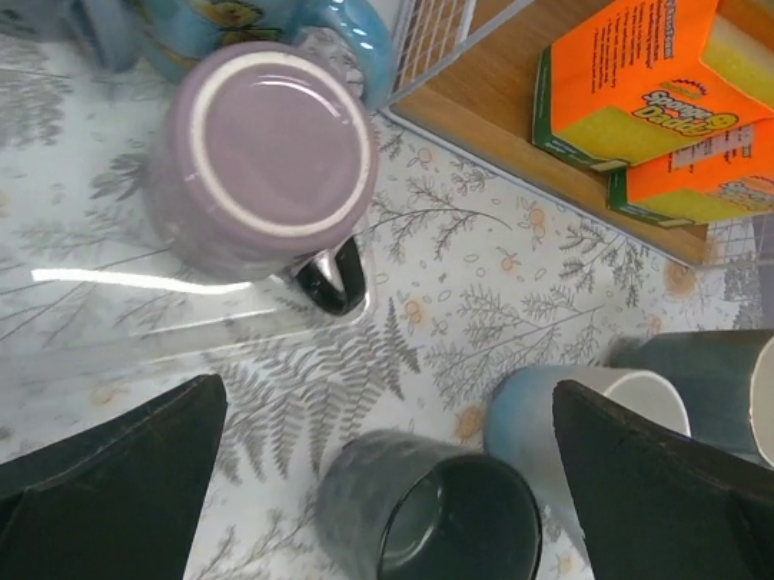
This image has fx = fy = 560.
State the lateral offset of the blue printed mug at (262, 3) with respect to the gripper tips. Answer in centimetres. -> 4.6 centimeters to the left
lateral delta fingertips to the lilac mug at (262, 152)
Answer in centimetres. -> 4.8 centimeters to the left
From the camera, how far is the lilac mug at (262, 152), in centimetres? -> ~20.9 centimeters
